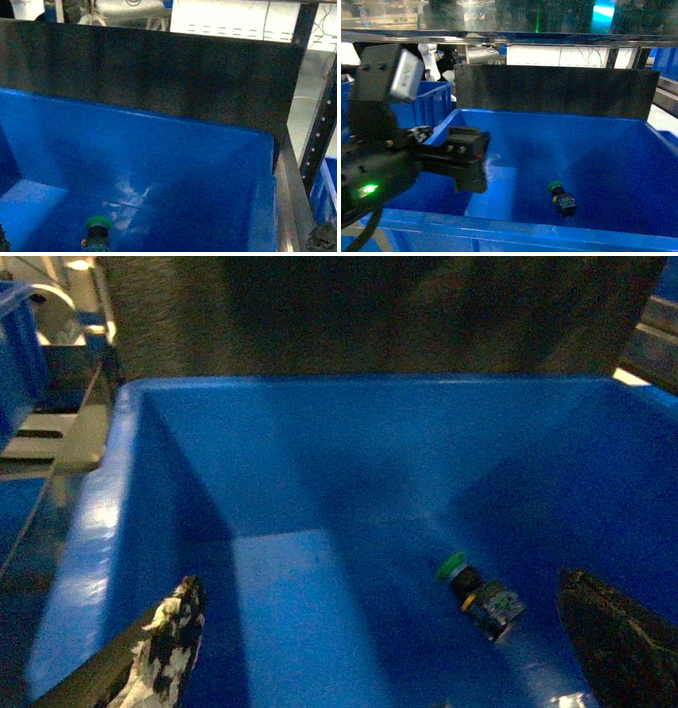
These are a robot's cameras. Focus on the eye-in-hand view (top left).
### State the lateral offset of the green button seen at (96, 242) with respect to the gripper tips.
[A] 0.052 m to the right [B] 0.052 m to the left
[B]

### Would the green button seen at (96, 242) remain out ahead of the end effector after it moves 0.12 m forward?
[A] Yes [B] No
[A]

### Please report the up or down distance, in the wrist camera image, between the gripper's pointing line and the green button seen at (96, 242).
[A] 0.277 m down [B] 0.277 m up
[A]

